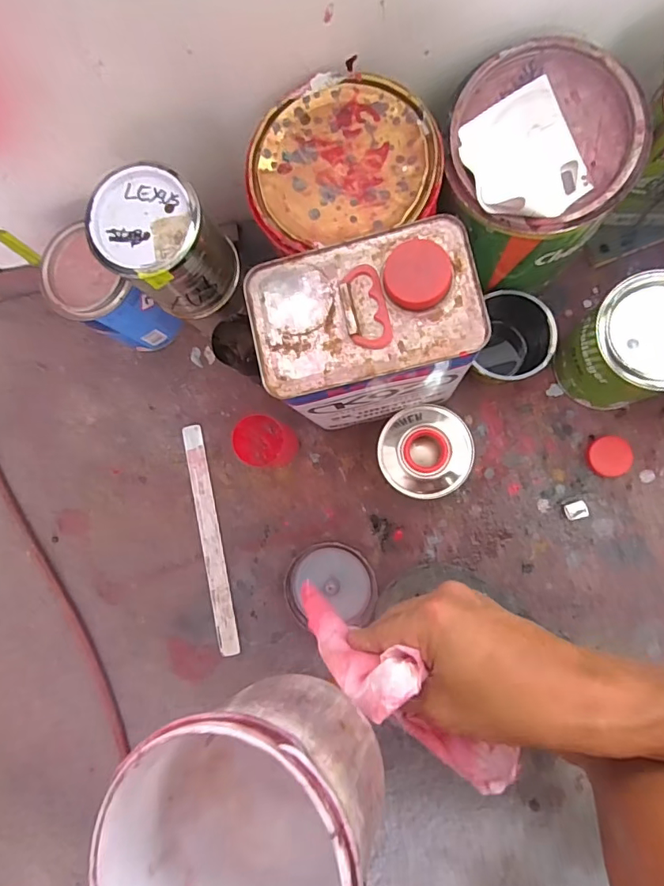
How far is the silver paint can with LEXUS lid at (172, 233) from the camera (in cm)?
46.9
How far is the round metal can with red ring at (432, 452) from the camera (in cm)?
54.8
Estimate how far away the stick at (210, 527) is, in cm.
61.2
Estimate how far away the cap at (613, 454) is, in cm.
55.3
